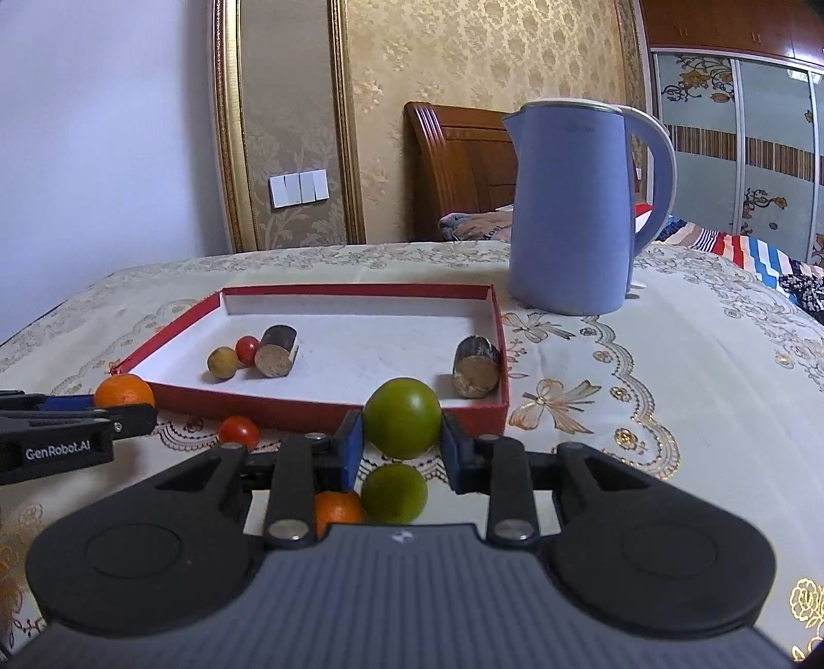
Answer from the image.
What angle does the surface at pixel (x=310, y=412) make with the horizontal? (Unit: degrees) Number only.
84
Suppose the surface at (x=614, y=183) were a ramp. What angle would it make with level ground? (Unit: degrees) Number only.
84
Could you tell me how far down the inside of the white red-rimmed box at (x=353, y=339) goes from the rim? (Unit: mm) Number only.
32
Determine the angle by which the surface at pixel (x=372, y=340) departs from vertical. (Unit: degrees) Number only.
89
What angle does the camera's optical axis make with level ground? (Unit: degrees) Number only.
28
